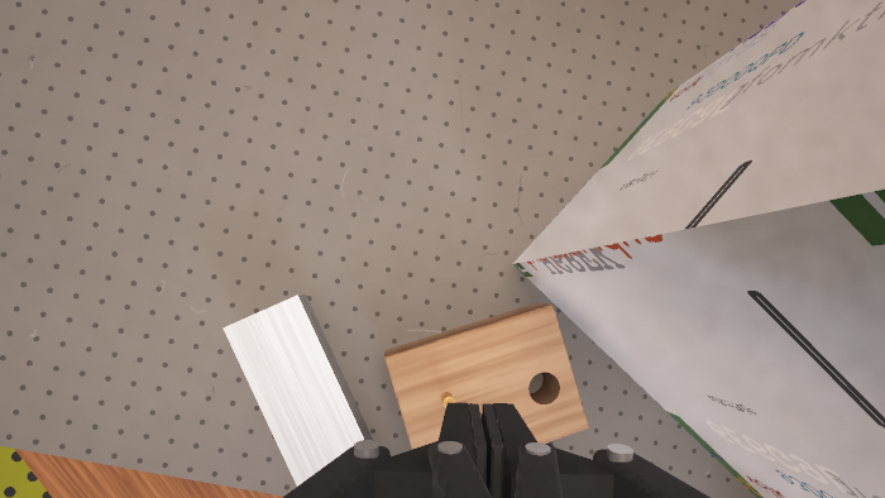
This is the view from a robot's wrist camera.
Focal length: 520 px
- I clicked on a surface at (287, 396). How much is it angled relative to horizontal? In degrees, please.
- about 0 deg
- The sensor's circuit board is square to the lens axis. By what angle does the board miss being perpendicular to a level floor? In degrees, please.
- about 82 deg
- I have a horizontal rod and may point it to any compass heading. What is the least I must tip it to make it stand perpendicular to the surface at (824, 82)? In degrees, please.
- about 0 deg
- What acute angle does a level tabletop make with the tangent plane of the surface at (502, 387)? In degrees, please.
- about 0 deg
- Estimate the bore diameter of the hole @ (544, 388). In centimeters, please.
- about 1.2 cm
